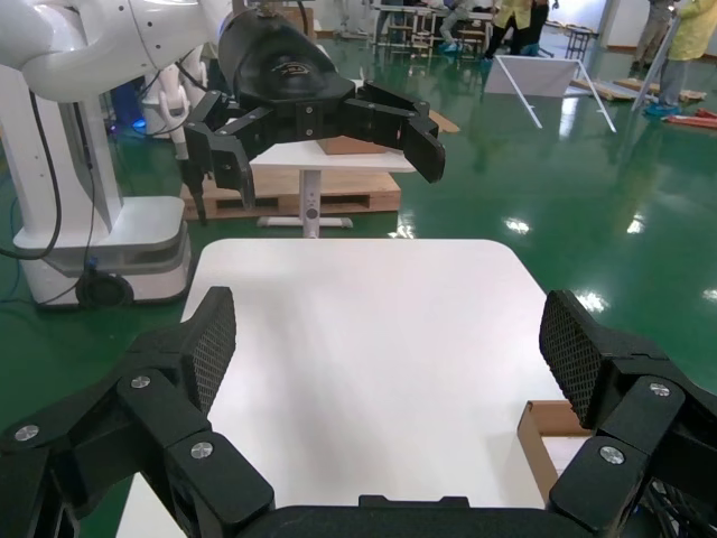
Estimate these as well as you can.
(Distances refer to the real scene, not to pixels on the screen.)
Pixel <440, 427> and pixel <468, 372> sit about 10.3 cm from each other.
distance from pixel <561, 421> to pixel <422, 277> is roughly 33.7 cm
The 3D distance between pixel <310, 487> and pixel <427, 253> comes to 49.5 cm.
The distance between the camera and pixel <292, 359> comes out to 66.0 cm.
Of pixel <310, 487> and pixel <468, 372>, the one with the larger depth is pixel <468, 372>.
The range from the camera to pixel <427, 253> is 89.1 cm.
